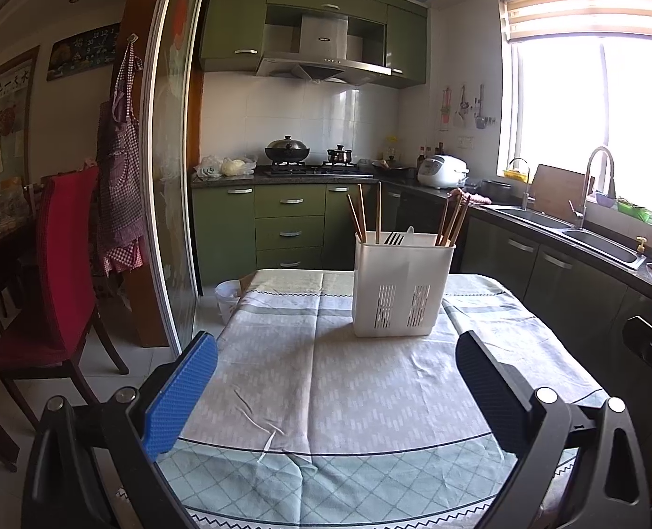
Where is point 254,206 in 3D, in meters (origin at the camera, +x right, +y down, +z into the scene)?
(-0.460, -0.368, 1.801)

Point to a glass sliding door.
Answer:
[174, 181]

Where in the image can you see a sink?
(588, 237)

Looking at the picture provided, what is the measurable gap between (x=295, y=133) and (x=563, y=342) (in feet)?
7.484

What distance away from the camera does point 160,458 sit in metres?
0.219

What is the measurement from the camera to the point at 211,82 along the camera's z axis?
182.7 cm

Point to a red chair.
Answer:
(63, 247)

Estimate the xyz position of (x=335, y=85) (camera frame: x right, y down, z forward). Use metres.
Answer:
(0.071, -1.527, 2.140)

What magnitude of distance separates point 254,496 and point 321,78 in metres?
2.390

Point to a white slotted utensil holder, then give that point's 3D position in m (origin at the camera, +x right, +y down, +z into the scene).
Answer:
(402, 286), at (0.112, 0.033, 0.416)

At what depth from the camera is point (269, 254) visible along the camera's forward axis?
1.974 metres

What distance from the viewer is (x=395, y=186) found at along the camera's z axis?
180.4cm

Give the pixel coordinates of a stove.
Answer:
(310,170)

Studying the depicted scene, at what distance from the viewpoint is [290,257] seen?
202.9cm

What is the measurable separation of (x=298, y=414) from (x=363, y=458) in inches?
3.66

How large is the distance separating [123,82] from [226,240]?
47.50 inches

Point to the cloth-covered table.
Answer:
(338, 398)

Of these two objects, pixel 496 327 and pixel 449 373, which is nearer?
pixel 449 373

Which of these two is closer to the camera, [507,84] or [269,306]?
[269,306]

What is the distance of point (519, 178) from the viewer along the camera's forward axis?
1434mm

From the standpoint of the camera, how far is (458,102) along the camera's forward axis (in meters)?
1.775

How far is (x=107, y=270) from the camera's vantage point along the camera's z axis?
1.070 metres

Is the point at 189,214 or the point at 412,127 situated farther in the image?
the point at 412,127
